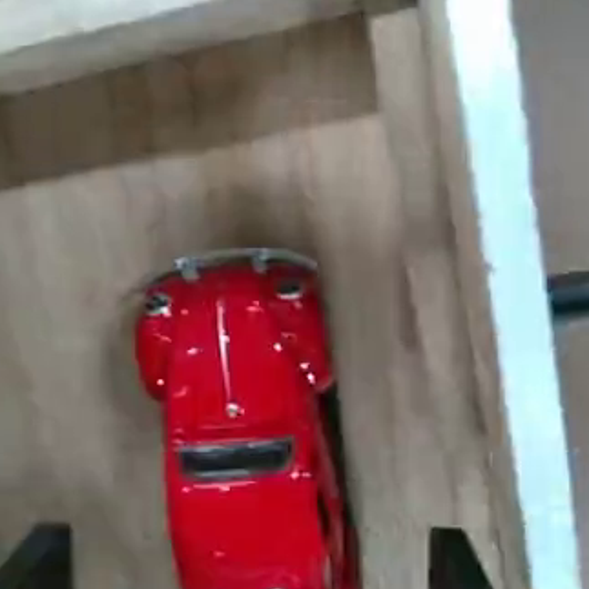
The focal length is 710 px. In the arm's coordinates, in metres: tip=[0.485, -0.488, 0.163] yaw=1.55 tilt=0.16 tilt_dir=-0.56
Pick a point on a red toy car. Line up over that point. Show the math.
Red toy car: at (243, 462)
Going straight down, the gripper lands at: (253, 545)
Offset right in the picture ≈ -0.002 m
Offset up in the picture ≈ 0.019 m
Picture right, in the arm's axes = (cos(yaw), sin(yaw)) = (cos(1.55), sin(1.55)) = (0.021, 1.000)
Picture up, in the arm's axes = (-sin(yaw), cos(yaw)) = (-1.000, 0.021)
Move = offset right * picture right + offset up * picture up = -0.002 * (0.021, 1.000) + 0.019 * (-1.000, 0.021) = (-0.019, -0.002) m
Goal = tip + move = (0.485, -0.488) + (-0.019, -0.002) = (0.466, -0.490) m
Distance to move = sqrt((-0.019)^2 + (-0.002)^2) = 0.019 m
Already lined up (within 0.02 m)? 0.019 < 0.02, so yes
